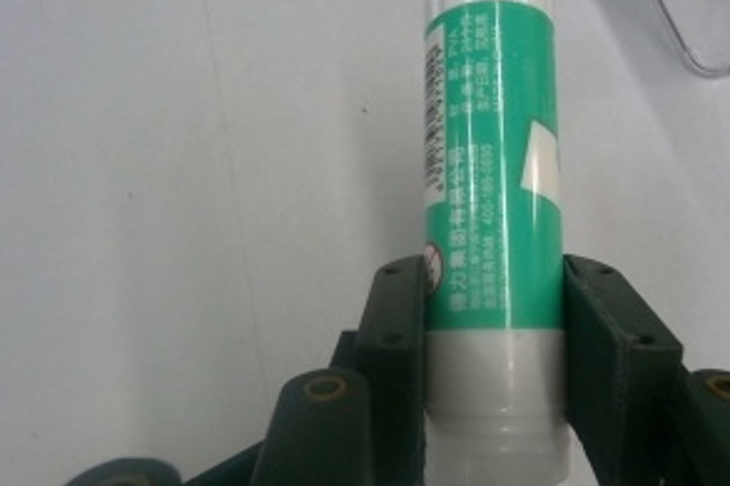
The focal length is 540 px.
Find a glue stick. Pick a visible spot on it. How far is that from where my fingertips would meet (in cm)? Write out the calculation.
Where the fingertips would meet: at (487, 302), depth ~ 11.2 cm
Glue stick: at (492, 163), depth ~ 7.8 cm
Forward = object depth - fingertip depth = 7.8 - 11.2 = -3.4 cm
Right of the fingertips ~ -0.2 cm
Down from the fingertips ~ -2.2 cm
Straight-line distance = sqrt(forward**2 + right**2 + down**2) = sqrt((-3.4)**2 + (-0.2)**2 + (-2.2)**2) = 4.1 cm
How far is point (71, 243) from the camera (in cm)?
17.4
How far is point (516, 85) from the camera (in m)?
0.079
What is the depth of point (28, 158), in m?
0.185
